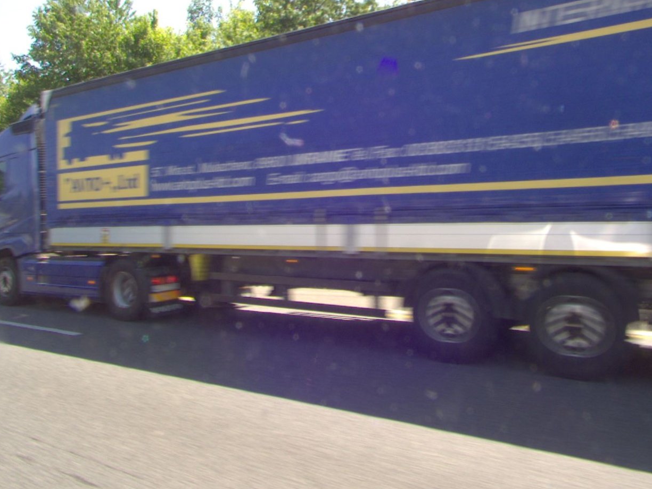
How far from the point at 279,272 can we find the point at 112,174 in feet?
11.5

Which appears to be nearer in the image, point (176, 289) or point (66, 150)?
point (176, 289)

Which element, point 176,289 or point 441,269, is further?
point 176,289

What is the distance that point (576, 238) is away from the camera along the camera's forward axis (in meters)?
5.29

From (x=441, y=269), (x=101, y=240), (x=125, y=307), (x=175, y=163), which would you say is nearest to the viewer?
(x=441, y=269)

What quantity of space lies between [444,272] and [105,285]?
19.8 feet

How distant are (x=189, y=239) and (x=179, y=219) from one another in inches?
14.4

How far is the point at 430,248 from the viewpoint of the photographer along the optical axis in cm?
583

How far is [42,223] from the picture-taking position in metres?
10.2

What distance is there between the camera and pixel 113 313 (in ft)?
31.8

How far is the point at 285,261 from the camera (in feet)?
24.9

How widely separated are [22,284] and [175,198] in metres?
4.78

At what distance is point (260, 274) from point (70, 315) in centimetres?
393

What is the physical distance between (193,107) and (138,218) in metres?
2.06

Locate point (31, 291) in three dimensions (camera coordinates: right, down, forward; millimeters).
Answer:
(-5800, 887, 10507)

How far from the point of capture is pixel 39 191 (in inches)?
407

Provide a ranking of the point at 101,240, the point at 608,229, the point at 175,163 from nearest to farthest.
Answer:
the point at 608,229
the point at 175,163
the point at 101,240

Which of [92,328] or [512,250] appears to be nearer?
[512,250]

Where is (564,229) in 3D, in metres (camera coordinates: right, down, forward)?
(2.49, -0.15, 5.38)

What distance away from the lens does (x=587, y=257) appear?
497 cm

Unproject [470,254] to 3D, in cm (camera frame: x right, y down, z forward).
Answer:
(155, 10, 559)

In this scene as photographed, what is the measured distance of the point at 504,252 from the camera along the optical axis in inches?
211

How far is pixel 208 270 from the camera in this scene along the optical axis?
29.2 ft
